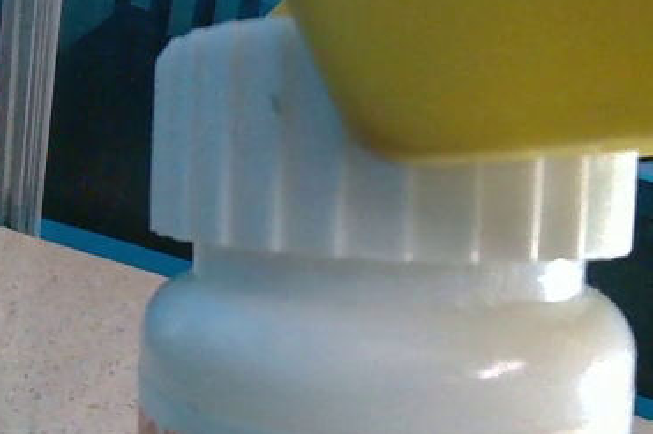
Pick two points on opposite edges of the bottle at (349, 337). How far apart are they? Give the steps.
Real span: about 4.1 cm
Edge pixels: (142, 336), (632, 340)
Span in pixels = sqrt((632 - 142)^2 + (340 - 336)^2) = 490 px
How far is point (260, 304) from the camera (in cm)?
4.9
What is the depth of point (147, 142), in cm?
69.3
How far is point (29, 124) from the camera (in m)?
0.69
